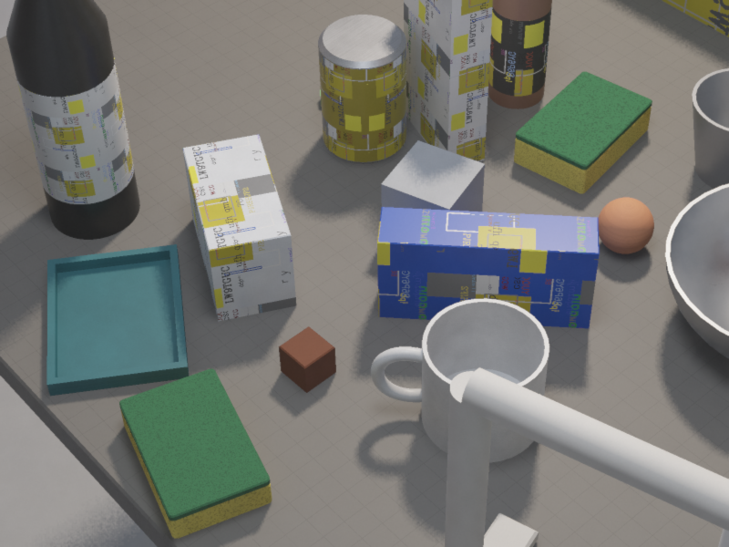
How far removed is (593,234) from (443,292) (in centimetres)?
12.2

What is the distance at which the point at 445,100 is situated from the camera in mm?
1183

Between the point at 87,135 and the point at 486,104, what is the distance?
333 mm

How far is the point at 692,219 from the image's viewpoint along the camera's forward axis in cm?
110.5

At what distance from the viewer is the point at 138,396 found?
1025 mm

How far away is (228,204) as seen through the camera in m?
1.091

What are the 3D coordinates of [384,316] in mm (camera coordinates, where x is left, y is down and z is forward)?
(-15, 34, 1110)

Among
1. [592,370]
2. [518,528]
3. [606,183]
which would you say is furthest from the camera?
[606,183]

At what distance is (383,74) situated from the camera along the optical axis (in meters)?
1.172

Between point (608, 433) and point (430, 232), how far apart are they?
0.365 metres

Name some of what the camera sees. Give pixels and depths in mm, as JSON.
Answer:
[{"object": "sponge", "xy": [195, 453], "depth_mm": 988}, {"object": "box", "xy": [487, 263], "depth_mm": 1057}]

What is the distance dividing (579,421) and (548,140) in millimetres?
518

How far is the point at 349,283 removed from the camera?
44.84 inches

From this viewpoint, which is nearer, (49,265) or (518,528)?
(518,528)

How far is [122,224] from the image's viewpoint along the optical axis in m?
1.184

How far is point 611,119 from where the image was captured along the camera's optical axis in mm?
1223

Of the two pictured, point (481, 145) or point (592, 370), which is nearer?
point (592, 370)

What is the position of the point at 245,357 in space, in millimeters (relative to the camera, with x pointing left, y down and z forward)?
(91, 64, 1085)
